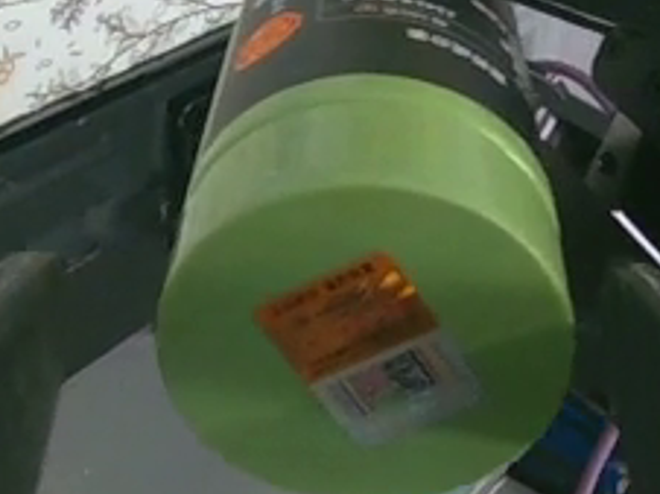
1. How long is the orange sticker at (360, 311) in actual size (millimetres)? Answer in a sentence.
The actual length of the orange sticker at (360, 311) is close to 18 millimetres.
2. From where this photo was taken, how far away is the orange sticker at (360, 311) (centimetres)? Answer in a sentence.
Measured from the camera, the orange sticker at (360, 311) is 13.0 centimetres away.
